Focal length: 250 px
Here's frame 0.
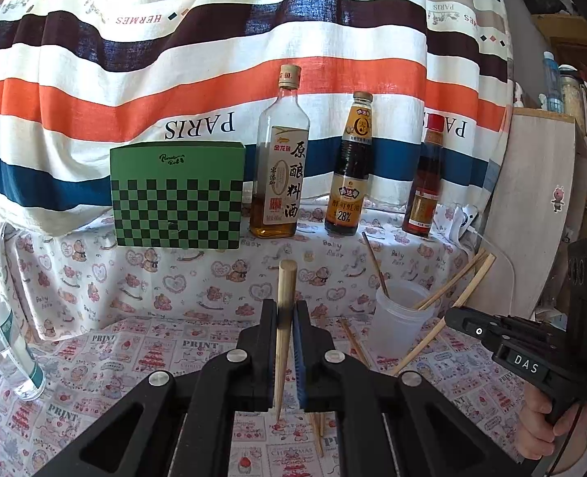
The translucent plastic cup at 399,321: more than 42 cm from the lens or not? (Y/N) N
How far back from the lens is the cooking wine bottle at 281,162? 32.9 cm
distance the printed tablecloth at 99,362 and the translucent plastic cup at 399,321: 44.3 cm
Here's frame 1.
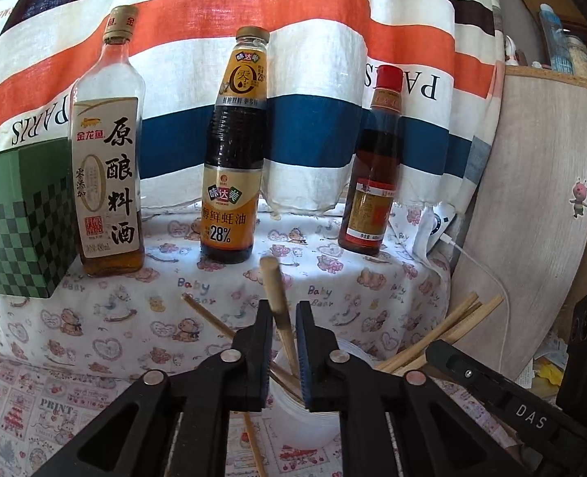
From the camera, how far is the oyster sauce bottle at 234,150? 21.5 cm
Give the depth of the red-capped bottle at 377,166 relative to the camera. 29.2 cm
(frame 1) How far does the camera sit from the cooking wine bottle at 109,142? 15.0 cm
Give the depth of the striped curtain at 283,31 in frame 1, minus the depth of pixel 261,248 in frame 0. -17.6 cm
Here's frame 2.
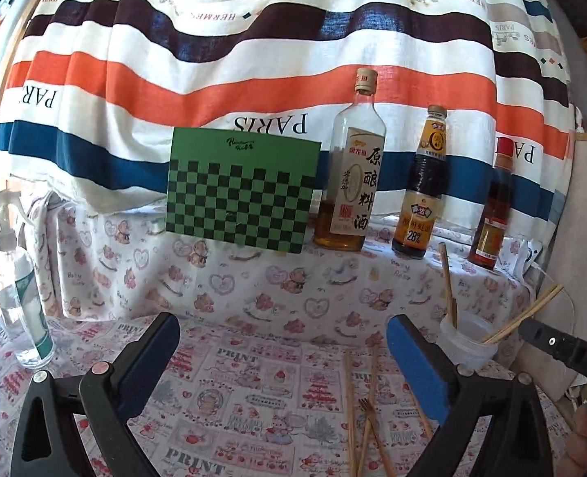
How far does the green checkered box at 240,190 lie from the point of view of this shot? 27.3 cm
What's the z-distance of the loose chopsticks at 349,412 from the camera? 23.0 cm
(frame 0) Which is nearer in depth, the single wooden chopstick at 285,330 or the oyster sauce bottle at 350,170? The single wooden chopstick
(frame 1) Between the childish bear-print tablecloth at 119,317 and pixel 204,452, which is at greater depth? The childish bear-print tablecloth at 119,317
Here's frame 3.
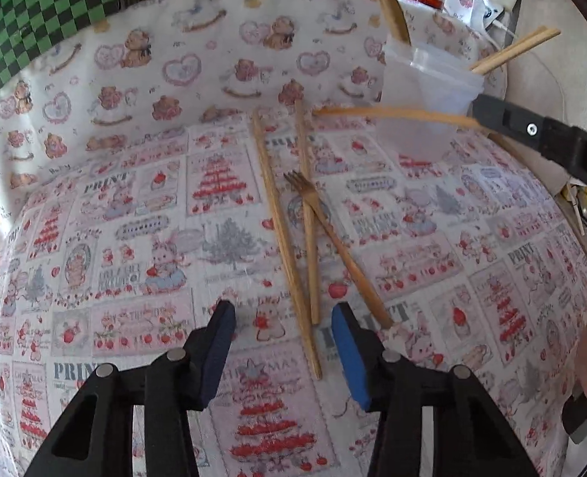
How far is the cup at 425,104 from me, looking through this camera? 16.1 cm
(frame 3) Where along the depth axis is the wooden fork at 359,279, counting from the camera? 13.9 cm
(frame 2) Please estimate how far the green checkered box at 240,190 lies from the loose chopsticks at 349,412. 28.3 cm
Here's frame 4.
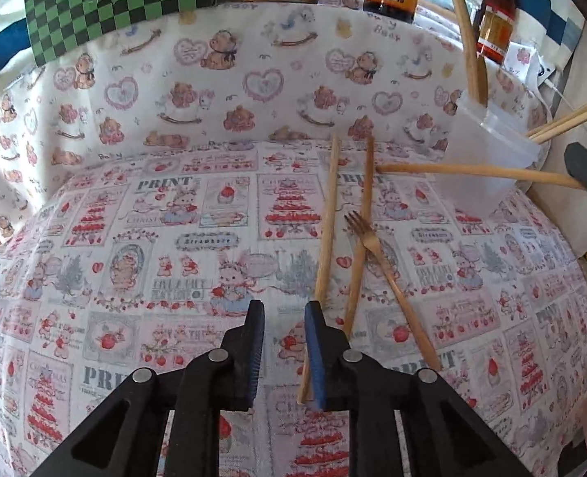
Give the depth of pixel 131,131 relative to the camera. 19.1 cm
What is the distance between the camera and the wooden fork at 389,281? 15.4 cm
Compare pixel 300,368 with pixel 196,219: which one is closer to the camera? Pixel 300,368
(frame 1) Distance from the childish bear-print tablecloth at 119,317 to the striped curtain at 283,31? 32.1 cm
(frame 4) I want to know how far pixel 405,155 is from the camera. 25.9 cm
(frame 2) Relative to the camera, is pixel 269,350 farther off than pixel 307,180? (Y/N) Y
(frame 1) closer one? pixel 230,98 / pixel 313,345 Pixel 313,345
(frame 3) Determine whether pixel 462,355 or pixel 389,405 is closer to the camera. Pixel 389,405
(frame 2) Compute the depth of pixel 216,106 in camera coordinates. 31.5 cm
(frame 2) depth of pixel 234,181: 27.0 cm
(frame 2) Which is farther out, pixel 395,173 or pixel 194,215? Pixel 395,173
